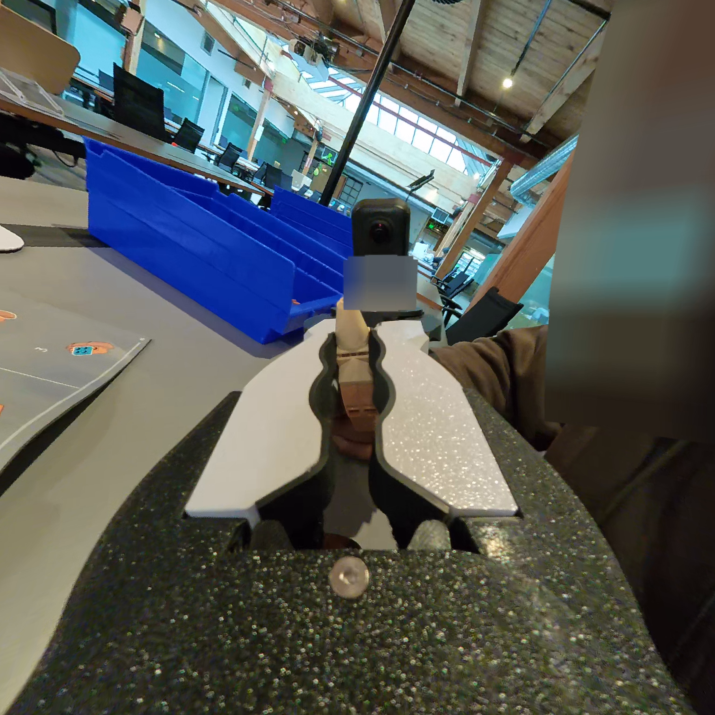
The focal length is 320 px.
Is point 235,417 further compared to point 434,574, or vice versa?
point 235,417

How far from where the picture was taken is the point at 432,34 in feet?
13.039

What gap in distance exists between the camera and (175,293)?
0.364 m

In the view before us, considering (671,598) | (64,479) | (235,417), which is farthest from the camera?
(671,598)

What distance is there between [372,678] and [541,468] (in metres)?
0.053

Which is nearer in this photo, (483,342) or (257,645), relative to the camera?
(257,645)

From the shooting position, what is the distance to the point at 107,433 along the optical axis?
18.2 cm

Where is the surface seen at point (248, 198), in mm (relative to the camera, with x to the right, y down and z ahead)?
(-1065, -1565, 3108)

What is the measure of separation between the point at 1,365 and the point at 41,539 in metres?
0.107

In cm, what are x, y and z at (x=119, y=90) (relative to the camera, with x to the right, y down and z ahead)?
(-171.0, -191.8, 226.6)

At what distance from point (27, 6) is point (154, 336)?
265.7 cm

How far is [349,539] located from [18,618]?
14.7 cm

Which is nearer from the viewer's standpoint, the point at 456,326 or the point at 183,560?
the point at 183,560

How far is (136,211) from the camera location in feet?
1.141

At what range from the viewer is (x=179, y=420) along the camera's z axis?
0.215 meters

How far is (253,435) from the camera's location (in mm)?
80

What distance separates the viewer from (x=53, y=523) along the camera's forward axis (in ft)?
0.446

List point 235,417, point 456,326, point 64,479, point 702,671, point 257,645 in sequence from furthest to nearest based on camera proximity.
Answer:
1. point 456,326
2. point 702,671
3. point 64,479
4. point 235,417
5. point 257,645

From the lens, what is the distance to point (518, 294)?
1.672 meters

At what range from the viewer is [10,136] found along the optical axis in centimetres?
133.4

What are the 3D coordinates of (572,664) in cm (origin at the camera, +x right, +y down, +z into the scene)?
(2.8, 4.0, 4.1)

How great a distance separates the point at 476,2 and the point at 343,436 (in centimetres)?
462.0

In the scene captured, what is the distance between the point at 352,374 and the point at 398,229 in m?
0.151
